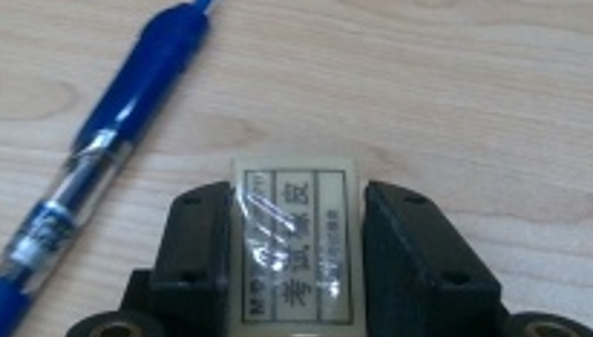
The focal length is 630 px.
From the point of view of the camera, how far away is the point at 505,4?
0.184 metres

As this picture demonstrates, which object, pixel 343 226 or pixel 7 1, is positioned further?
pixel 7 1

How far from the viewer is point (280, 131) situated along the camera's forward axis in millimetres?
162

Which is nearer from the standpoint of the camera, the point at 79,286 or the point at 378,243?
the point at 378,243

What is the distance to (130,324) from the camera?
2.79 inches

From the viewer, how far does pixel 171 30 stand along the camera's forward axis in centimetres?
16.5

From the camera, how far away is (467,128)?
16.4 centimetres

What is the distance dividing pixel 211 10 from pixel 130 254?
7.7 cm

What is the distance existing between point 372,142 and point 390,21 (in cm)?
4.0

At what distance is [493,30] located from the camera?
0.180m

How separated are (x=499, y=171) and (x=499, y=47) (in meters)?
0.038

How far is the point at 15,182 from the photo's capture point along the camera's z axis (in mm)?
153

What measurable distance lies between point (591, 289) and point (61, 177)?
12.4 cm

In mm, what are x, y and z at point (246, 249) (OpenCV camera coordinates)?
(-8, 13, 100)

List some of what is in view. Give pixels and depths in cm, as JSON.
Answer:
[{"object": "blue pen", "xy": [70, 191], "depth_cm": 14.2}, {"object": "eraser", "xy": [295, 243], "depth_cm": 10.0}]

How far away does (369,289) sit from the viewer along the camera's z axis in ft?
0.320

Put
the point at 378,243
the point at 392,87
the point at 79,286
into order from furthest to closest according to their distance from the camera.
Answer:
1. the point at 392,87
2. the point at 79,286
3. the point at 378,243

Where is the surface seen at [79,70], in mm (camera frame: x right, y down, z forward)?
(-60, -27, 170)
